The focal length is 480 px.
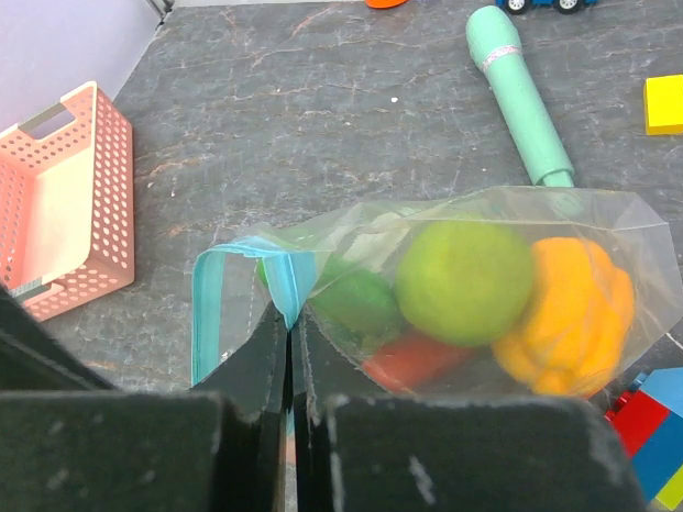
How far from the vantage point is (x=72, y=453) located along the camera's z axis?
1.18 inches

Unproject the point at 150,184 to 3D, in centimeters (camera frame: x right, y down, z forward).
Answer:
(-25.1, -9.4, 60.0)

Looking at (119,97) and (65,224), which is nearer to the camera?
(65,224)

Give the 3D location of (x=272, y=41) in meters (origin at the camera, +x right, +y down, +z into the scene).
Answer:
(-0.095, -0.292, 0.638)

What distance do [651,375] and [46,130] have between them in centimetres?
73.8

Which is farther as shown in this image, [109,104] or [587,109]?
[109,104]

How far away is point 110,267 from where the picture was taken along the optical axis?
0.496 metres

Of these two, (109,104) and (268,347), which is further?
(109,104)

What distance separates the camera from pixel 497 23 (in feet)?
1.524

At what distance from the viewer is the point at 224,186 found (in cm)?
55.4

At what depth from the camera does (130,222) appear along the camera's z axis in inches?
22.18

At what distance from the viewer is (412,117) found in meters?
0.504

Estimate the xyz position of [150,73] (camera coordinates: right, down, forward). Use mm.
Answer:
(-297, -284, 708)

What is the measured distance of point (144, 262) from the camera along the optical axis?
545 mm

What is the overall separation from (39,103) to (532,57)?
0.687 meters

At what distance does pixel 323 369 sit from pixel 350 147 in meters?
0.445

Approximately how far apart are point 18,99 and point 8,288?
0.959 ft

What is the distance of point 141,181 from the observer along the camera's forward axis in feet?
1.991

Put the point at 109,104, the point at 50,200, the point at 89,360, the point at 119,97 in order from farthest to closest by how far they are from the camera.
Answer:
the point at 119,97
the point at 50,200
the point at 109,104
the point at 89,360

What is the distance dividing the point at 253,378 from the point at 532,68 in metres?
0.489

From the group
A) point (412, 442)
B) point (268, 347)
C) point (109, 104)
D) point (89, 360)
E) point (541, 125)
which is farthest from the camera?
point (109, 104)

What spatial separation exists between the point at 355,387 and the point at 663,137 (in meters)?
0.434

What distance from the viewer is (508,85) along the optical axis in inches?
17.33
